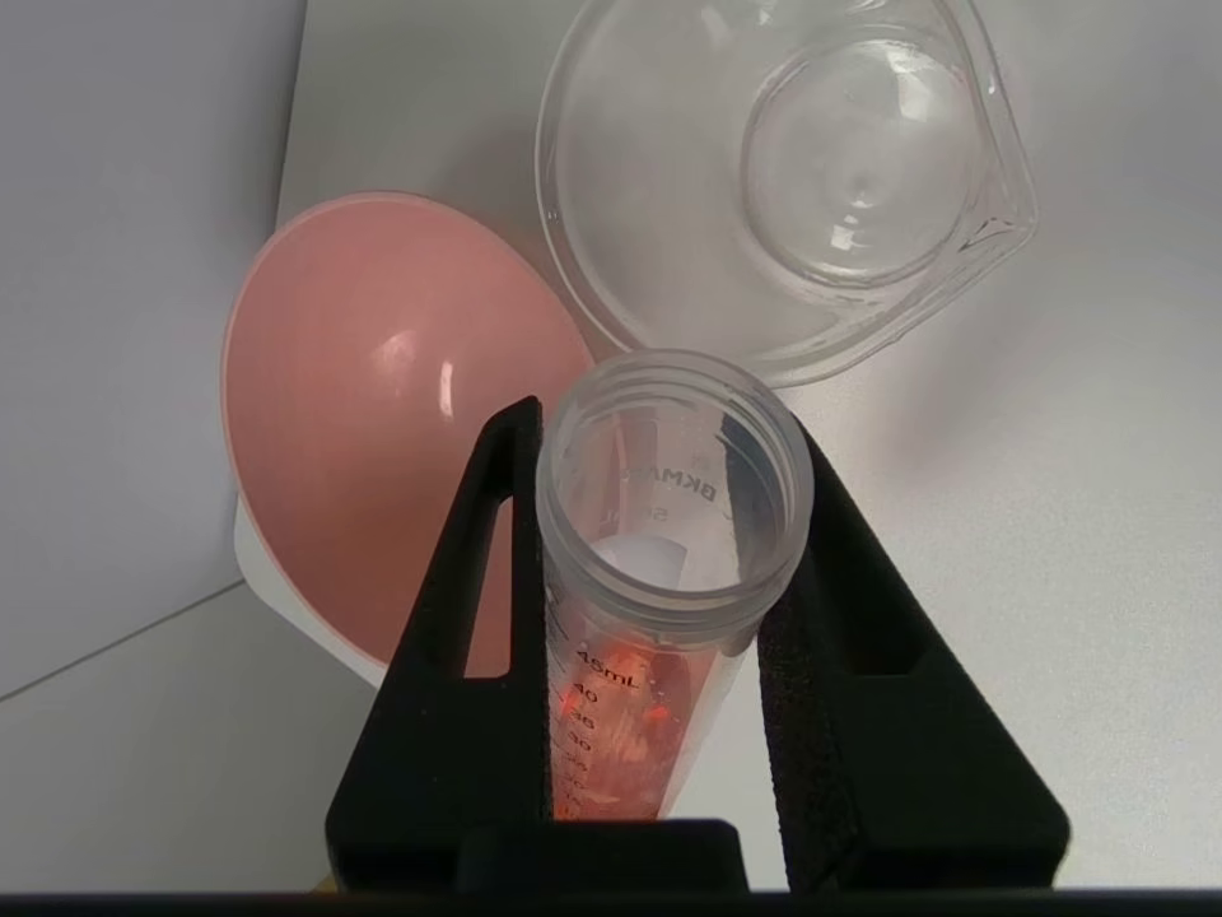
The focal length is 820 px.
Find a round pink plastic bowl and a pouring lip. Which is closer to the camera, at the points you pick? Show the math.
Round pink plastic bowl: pixel (364, 419), depth ≈ 30.2 cm
Pouring lip: pixel (784, 191), depth ≈ 23.8 cm
Comparison: 23.8 < 30.2
Closer: pouring lip
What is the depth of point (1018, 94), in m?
0.206
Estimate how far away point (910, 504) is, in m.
0.249
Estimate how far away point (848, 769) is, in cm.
6.9
